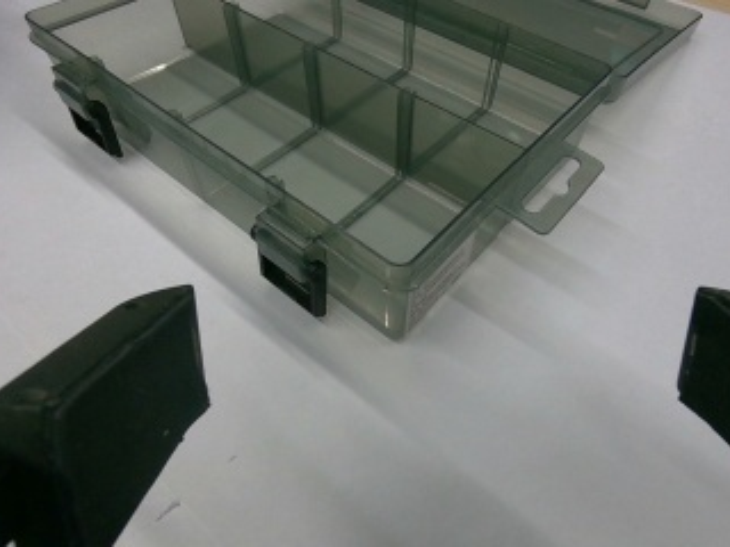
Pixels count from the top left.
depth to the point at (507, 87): 22 centimeters
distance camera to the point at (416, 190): 20 centimeters
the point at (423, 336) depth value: 16 centimeters
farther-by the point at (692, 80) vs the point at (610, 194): 5 centimeters
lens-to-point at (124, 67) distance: 24 centimeters
